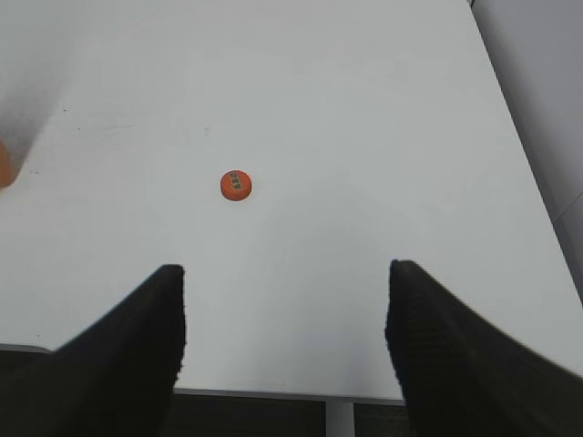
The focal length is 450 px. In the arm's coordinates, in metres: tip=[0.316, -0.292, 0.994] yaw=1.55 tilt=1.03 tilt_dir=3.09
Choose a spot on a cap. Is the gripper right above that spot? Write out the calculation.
Cap: at (236, 185)
Going straight down, the gripper lands at: (265, 428)
Gap right in the image ≈ -0.031 m
Gap up in the image ≈ 0.203 m
Image right, in the arm's axes = (cos(yaw), sin(yaw)) = (cos(1.55), sin(1.55)) = (0.021, 1.000)
Image up, in the arm's axes = (-sin(yaw), cos(yaw)) = (-1.000, 0.021)
Move = gap right * image right + gap up * image up = -0.031 * (0.021, 1.000) + 0.203 * (-1.000, 0.021) = (-0.204, -0.027) m
Goal = tip + move = (0.316, -0.292) + (-0.204, -0.027) = (0.112, -0.319) m
Length of the move = sqrt((-0.204)^2 + (-0.027)^2) = 0.206 m
Lined up (within 0.02 m)? 0.206 >= 0.02, so no
